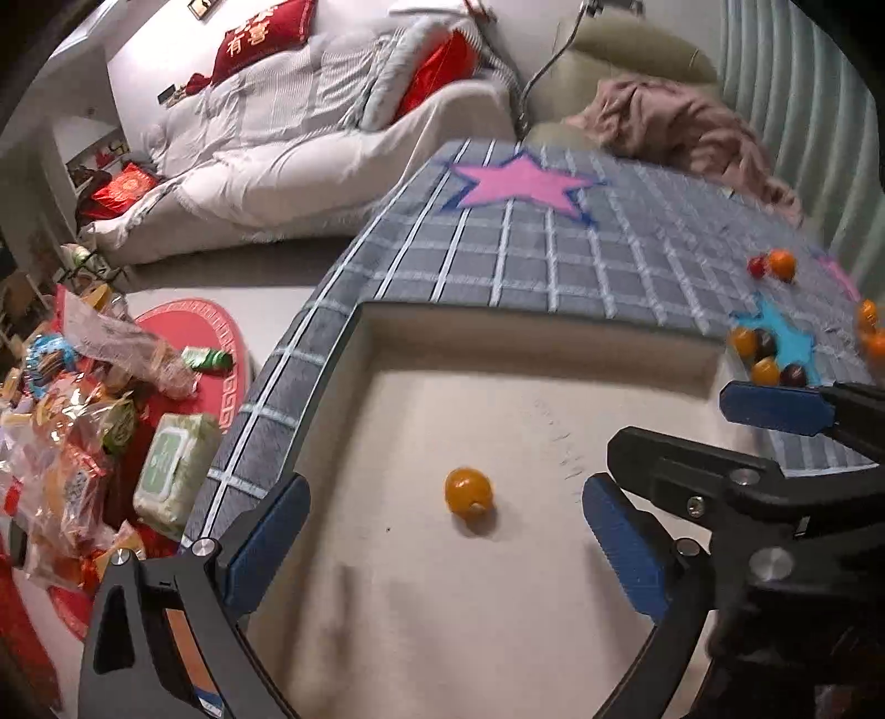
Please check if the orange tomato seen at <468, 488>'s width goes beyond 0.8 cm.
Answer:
yes
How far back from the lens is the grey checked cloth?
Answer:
24.9 cm
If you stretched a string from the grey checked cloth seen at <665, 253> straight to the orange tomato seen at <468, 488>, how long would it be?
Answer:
27.5 cm
